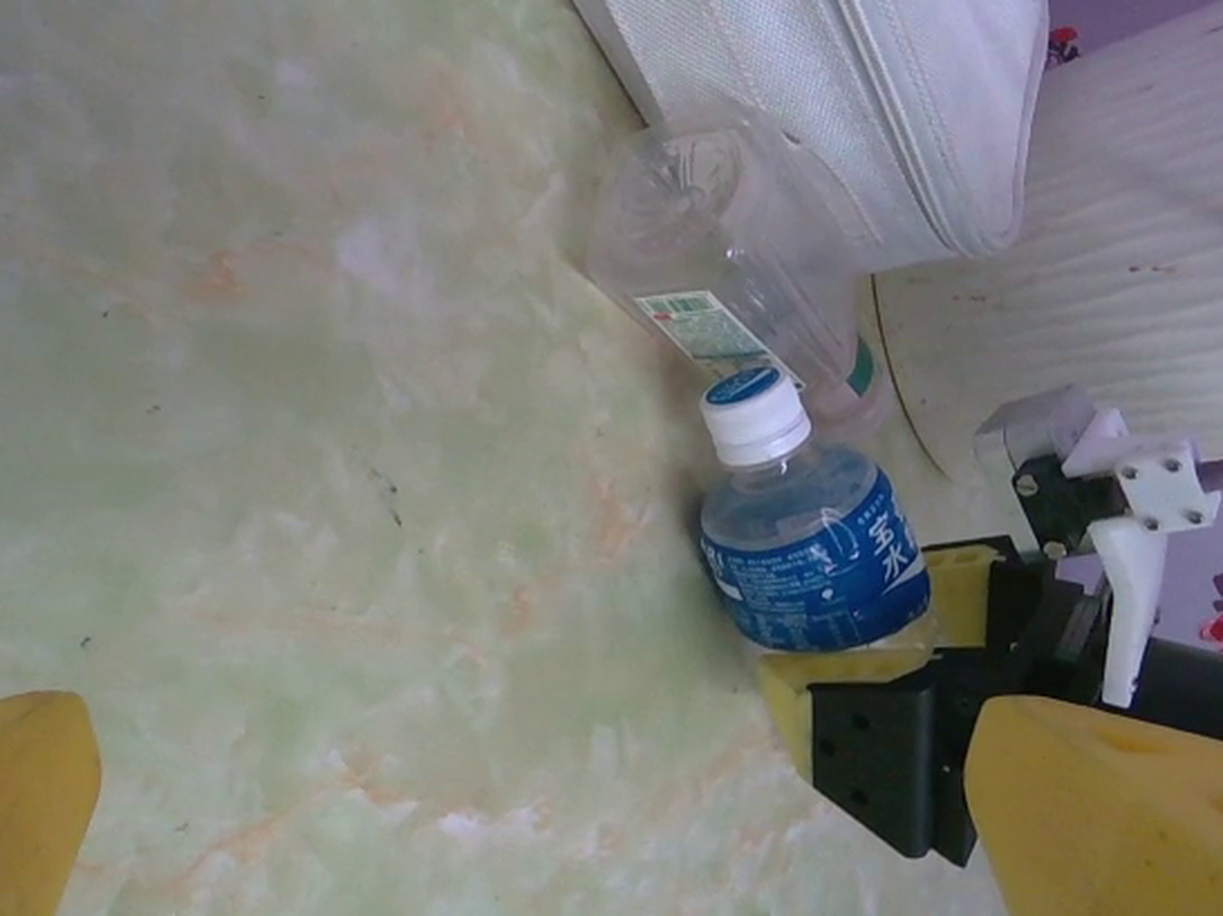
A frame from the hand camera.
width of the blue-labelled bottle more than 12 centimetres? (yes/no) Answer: No
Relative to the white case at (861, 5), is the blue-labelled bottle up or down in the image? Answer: Down
